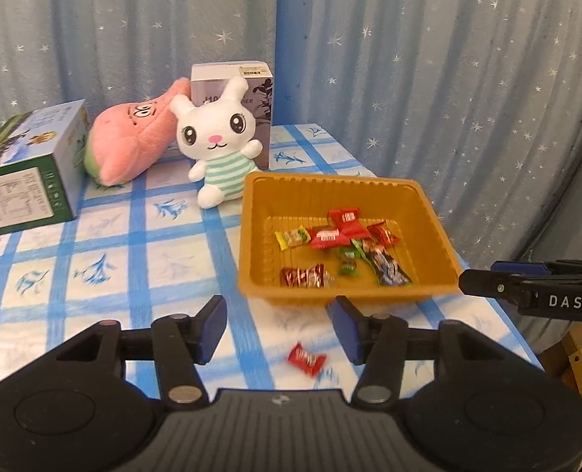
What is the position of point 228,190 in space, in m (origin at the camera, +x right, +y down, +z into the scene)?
(-0.097, -0.070, 0.490)

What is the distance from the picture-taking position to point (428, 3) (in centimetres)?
55.5

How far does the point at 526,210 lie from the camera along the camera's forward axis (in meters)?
1.016

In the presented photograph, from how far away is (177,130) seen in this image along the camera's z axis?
45.7cm

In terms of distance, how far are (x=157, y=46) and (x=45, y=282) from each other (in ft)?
1.895

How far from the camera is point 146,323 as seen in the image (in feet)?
1.131

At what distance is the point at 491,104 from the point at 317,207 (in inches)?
29.01

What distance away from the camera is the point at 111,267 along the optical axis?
39.3 cm

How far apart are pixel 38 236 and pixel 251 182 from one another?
367mm

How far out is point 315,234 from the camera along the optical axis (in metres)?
0.444

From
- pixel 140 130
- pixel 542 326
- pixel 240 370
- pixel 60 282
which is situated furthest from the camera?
pixel 542 326

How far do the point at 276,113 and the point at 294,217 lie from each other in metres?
0.389

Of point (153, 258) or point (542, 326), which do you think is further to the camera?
point (542, 326)

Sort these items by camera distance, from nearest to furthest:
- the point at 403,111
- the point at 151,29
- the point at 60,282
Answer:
the point at 60,282 < the point at 151,29 < the point at 403,111

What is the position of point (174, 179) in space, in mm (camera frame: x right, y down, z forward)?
(-212, -101, 552)

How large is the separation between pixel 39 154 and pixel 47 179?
1.69 inches

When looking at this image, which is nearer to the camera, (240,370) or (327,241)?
(240,370)

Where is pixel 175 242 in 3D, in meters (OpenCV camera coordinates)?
(-0.166, 0.010, 0.443)

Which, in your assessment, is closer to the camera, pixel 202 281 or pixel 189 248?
pixel 202 281

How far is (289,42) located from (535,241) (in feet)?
3.966

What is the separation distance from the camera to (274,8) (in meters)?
0.565

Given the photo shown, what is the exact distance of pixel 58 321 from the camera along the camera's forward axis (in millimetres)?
318

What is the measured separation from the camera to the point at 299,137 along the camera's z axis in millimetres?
722
